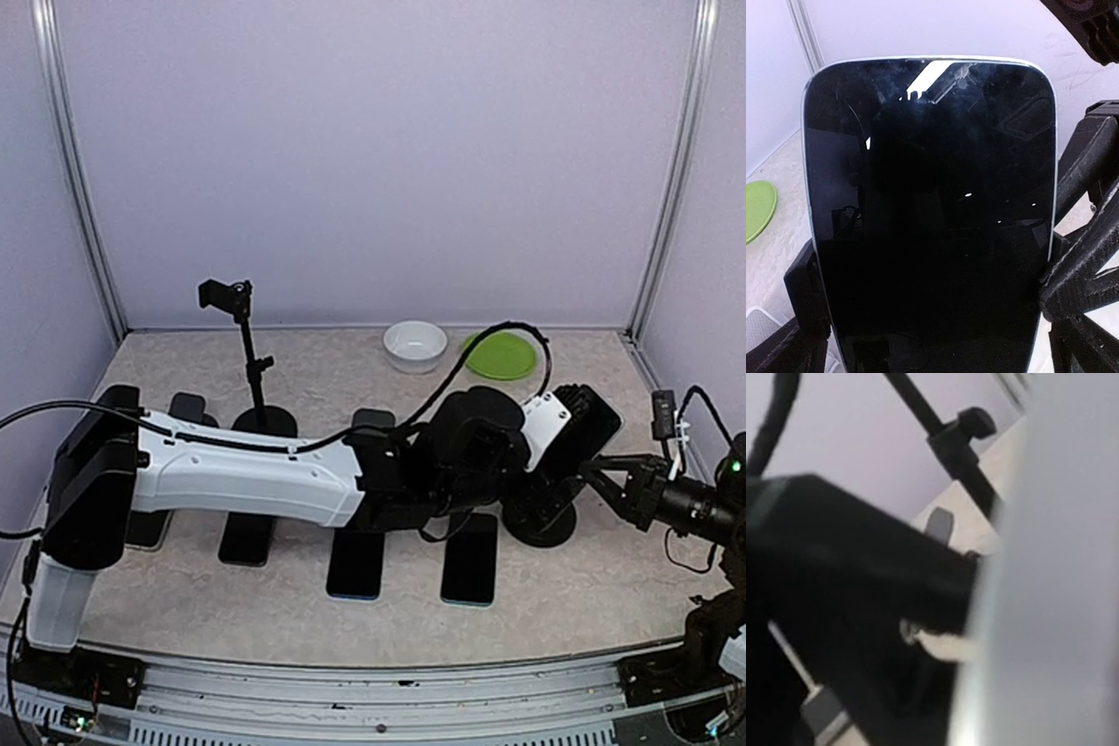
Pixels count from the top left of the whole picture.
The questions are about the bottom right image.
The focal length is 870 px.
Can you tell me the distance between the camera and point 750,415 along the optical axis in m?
0.93

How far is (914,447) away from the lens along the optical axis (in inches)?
40.27

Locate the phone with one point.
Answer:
(1041, 661)

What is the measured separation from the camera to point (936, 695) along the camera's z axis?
0.19 metres

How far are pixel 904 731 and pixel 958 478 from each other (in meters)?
0.38

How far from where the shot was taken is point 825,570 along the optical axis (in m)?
0.17

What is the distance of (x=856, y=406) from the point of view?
987mm

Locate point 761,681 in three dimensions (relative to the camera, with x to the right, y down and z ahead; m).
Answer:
(-0.034, 0.024, 0.172)

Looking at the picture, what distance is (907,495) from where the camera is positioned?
3.347 feet

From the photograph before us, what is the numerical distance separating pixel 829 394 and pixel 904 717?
818 millimetres

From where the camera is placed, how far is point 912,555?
6.50 inches

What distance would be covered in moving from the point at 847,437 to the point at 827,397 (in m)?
0.05

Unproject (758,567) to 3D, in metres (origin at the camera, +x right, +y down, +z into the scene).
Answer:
(-0.034, 0.001, 0.170)

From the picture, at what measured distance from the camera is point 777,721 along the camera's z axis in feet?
0.58
